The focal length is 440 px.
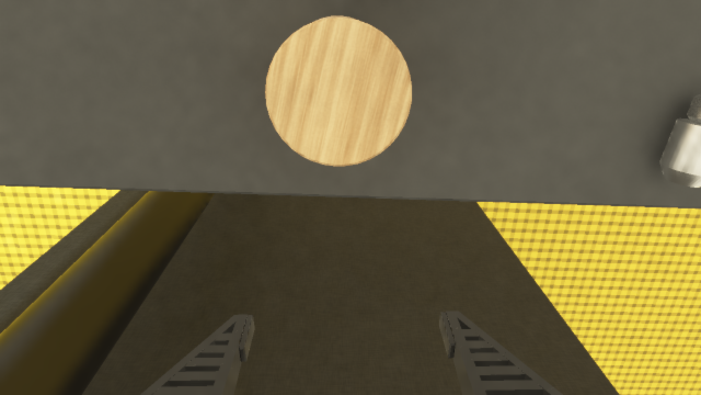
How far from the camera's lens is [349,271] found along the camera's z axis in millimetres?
831

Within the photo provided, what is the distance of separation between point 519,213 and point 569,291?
1.043 feet

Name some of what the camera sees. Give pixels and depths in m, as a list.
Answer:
- plug (685,149): 0.210 m
- cylinder (338,91): 0.146 m

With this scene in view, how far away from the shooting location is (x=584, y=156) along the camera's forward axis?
0.750 feet

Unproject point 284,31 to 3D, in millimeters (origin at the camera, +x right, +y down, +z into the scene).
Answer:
(-30, -75, 201)

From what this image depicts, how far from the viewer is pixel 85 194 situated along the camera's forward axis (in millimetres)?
1148

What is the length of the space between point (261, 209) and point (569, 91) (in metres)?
0.92

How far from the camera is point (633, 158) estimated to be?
0.754 ft

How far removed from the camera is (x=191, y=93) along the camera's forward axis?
21.0 centimetres

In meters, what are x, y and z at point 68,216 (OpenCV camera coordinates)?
(-0.747, 0.051, 1.170)

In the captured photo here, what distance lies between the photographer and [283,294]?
2.473 feet

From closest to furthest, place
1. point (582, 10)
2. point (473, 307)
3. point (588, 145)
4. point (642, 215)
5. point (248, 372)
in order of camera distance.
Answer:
1. point (582, 10)
2. point (588, 145)
3. point (248, 372)
4. point (473, 307)
5. point (642, 215)

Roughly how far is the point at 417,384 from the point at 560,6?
509 mm

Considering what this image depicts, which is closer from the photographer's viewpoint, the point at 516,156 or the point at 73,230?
the point at 516,156

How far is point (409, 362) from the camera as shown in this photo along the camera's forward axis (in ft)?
2.04

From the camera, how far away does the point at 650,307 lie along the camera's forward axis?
1.35m

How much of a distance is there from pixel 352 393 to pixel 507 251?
0.51m

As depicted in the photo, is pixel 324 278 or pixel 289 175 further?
pixel 324 278
